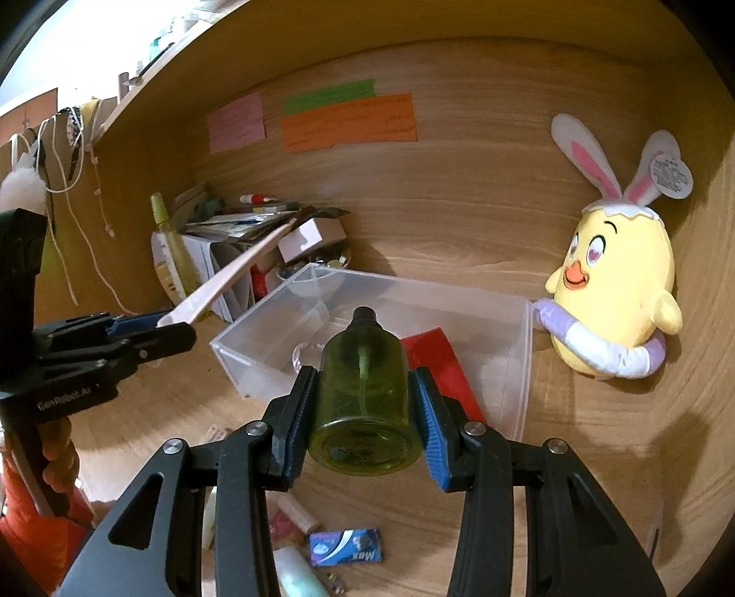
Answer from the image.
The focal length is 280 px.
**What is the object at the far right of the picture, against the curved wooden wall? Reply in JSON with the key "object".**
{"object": "yellow chick plush toy with bunny ears"}

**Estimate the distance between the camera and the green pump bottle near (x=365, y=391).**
approximately 9 cm

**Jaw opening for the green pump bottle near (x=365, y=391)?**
approximately 3 cm

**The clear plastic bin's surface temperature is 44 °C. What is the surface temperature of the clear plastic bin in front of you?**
The clear plastic bin's surface temperature is 44 °C.

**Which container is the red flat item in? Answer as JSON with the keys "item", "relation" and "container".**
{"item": "red flat item", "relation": "in", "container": "clear plastic bin"}

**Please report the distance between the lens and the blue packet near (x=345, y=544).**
approximately 14 cm

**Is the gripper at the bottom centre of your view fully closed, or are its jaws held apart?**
Its jaws are held apart, partly open around a bottle.

